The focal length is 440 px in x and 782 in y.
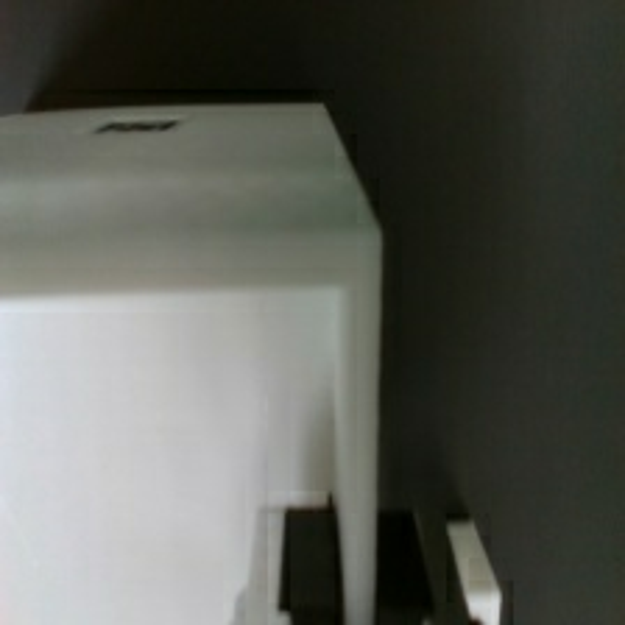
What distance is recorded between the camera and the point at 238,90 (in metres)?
0.17

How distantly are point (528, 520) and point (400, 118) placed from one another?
0.12 m

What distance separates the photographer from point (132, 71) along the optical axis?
0.541 feet

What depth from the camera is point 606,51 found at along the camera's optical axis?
0.17 m

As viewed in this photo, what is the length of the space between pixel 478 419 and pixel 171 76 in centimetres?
15.1

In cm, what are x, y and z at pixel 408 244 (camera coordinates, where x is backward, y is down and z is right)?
(-18.1, -1.5, 3.8)

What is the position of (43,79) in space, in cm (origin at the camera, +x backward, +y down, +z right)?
(-16.4, -4.8, -10.1)

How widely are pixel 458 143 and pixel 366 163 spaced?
0.04 m

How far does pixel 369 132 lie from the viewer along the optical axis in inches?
6.80

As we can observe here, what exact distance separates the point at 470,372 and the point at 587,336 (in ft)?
0.17

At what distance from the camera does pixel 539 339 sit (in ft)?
0.63

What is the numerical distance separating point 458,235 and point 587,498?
98 millimetres

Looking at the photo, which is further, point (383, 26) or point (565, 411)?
point (565, 411)

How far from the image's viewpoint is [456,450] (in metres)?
0.20

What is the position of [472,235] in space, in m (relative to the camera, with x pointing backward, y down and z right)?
(-0.182, -0.017, 0.064)

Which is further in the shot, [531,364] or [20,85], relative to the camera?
[531,364]

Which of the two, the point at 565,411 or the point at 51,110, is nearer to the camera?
the point at 51,110

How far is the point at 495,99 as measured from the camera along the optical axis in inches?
6.81

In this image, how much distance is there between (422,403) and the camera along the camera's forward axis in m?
0.19

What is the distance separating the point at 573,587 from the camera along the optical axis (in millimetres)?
215

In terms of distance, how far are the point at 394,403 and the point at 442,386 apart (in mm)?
21
